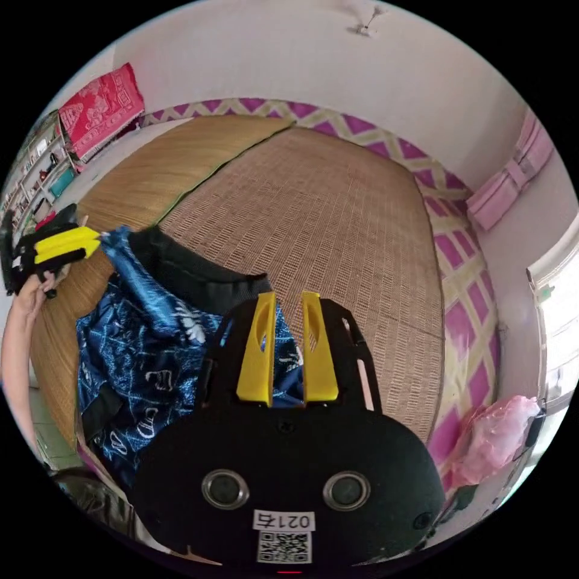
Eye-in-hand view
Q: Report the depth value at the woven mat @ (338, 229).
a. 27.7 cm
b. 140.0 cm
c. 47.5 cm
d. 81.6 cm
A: c
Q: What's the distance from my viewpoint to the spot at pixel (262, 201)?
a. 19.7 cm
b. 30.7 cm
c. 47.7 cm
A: c
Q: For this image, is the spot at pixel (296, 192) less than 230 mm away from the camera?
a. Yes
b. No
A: b
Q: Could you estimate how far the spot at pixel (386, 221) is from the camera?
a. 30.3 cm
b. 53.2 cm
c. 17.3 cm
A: b
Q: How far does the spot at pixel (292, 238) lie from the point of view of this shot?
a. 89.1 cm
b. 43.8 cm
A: b
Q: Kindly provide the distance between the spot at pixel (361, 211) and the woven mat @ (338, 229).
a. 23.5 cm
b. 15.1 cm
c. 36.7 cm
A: b
